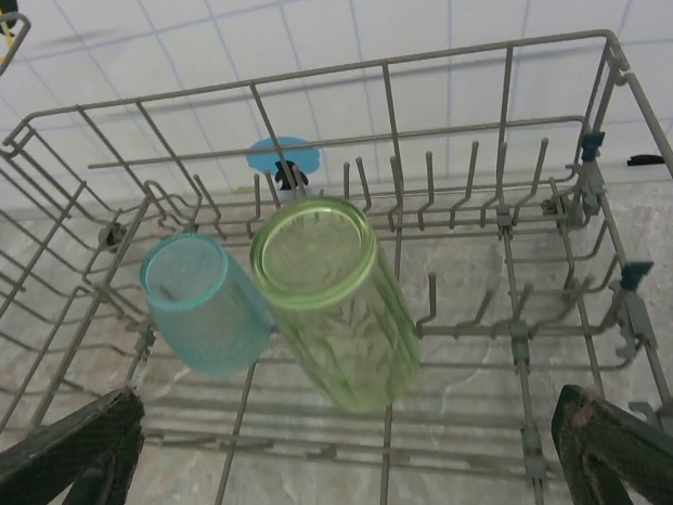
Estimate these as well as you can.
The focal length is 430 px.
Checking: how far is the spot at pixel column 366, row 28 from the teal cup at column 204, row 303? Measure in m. 0.275 m
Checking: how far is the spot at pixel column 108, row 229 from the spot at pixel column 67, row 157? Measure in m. 0.153 m
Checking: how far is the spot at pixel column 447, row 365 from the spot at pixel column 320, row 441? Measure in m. 0.113 m
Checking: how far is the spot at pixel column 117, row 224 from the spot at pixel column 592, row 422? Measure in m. 0.504 m
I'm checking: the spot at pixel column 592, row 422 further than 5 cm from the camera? Yes
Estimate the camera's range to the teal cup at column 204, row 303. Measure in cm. 24.5 cm
